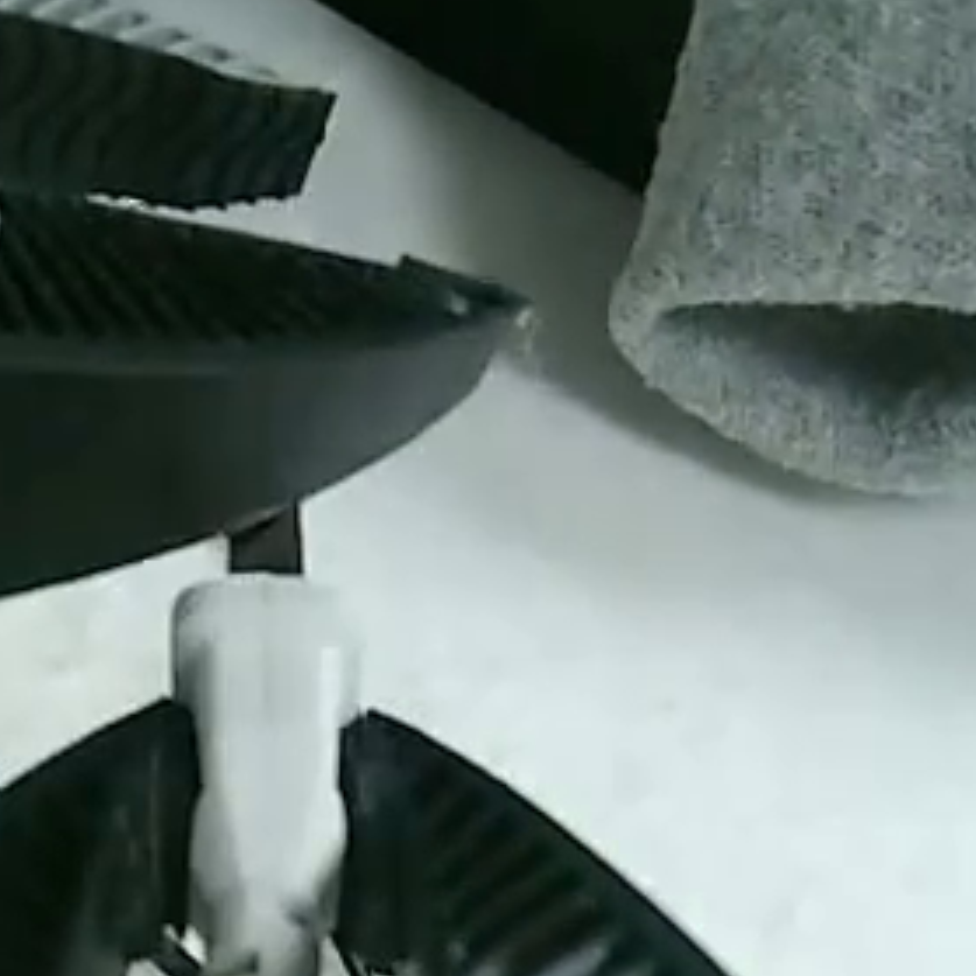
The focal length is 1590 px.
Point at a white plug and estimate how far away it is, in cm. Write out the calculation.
Pixel: (257, 774)
Opposite edges: (190, 871), (341, 871)
Size in pixels = 341 − 190 = 151 px
True size ≈ 1.1 cm
Distance from the camera = focal length × true size ÷ size in pixels = 1590 × 1.1 ÷ 151 = 11.6 cm
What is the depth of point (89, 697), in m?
0.306
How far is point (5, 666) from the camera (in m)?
0.305
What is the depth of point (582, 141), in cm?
49.9
